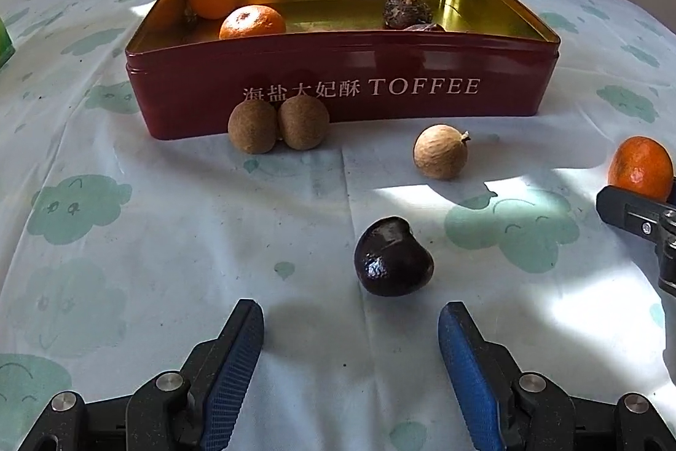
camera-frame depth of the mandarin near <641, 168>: 14 centimeters
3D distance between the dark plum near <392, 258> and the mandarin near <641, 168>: 13 centimeters
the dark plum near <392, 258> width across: 2 centimeters
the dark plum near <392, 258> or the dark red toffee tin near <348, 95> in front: the dark plum
